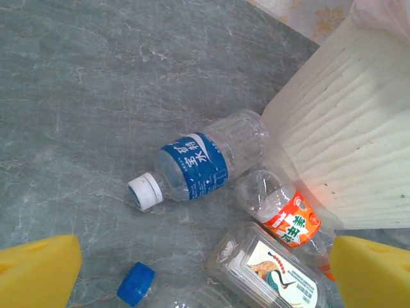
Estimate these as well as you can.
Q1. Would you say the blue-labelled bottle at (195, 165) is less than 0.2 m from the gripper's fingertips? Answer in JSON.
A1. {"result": true}

